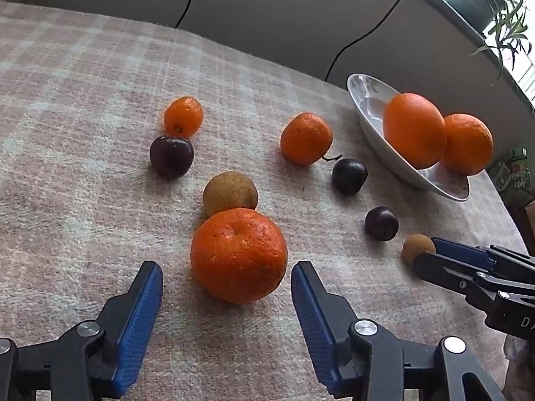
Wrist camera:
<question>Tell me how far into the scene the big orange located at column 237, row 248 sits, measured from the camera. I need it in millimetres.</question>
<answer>Roughly 117 mm from the viewpoint.</answer>
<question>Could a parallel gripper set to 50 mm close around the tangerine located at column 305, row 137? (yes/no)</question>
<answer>yes</answer>
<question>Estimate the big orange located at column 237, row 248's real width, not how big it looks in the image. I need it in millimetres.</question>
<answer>Looks like 39 mm.</answer>
